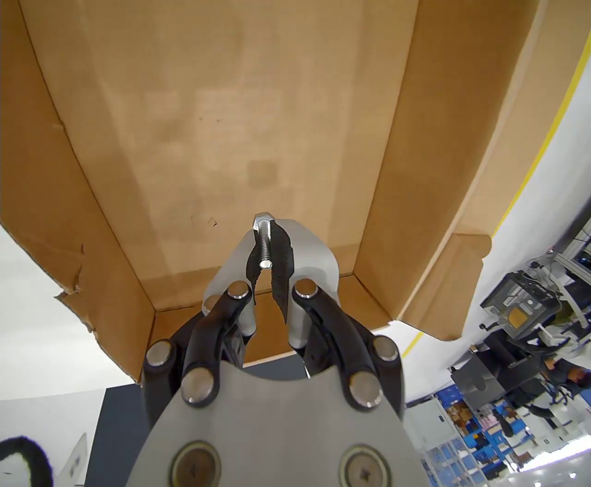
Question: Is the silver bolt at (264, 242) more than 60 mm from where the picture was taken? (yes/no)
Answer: Yes.

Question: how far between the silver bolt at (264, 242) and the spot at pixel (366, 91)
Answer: Approx. 119 mm.

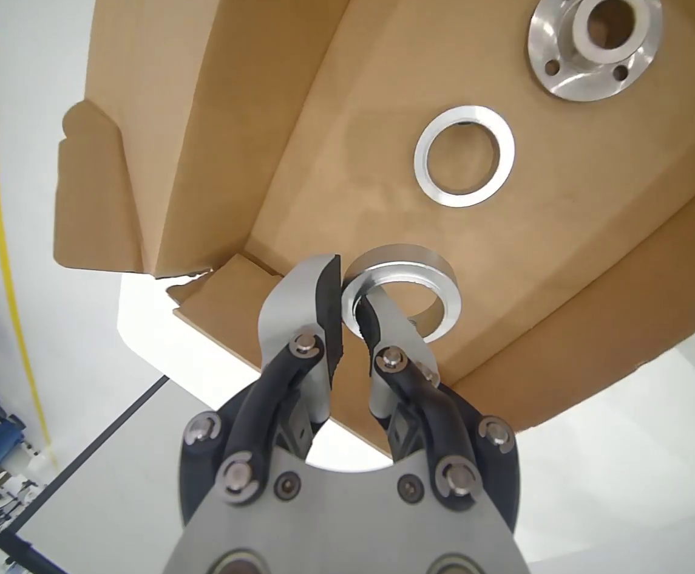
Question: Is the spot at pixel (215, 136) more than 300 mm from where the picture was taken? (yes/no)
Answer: No.

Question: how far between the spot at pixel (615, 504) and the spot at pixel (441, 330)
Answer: Approx. 316 mm.

